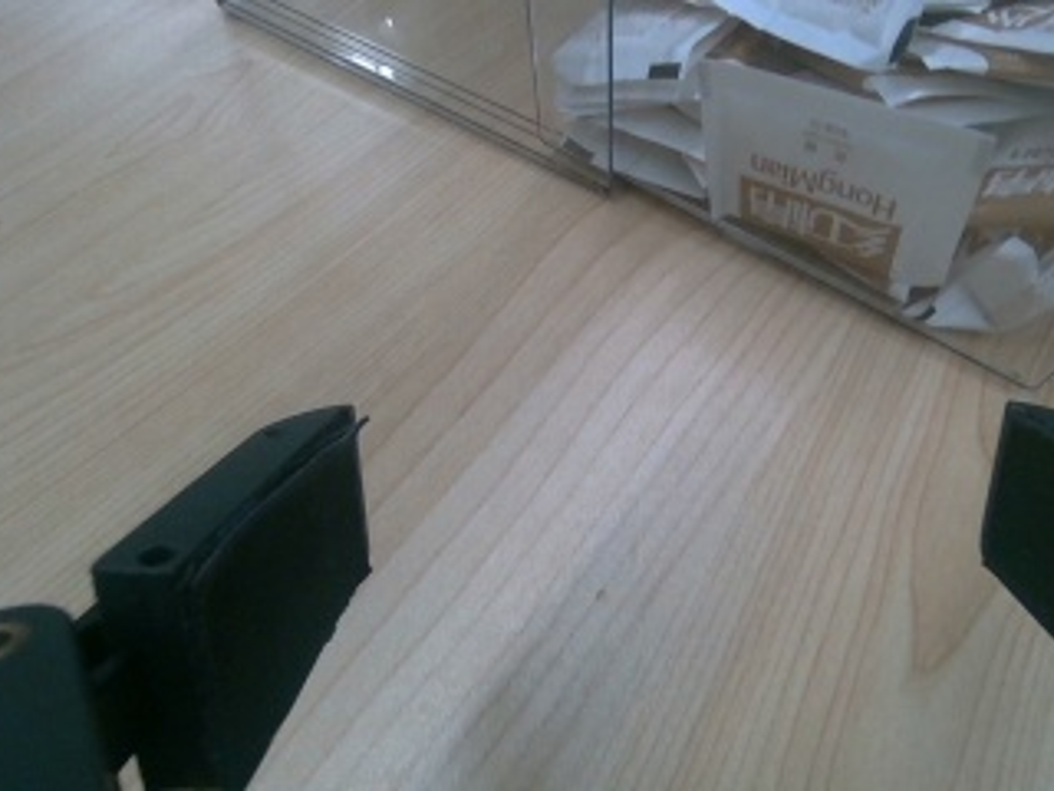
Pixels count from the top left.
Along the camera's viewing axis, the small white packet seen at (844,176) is 17 cm out.
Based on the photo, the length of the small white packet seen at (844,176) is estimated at 6 cm.
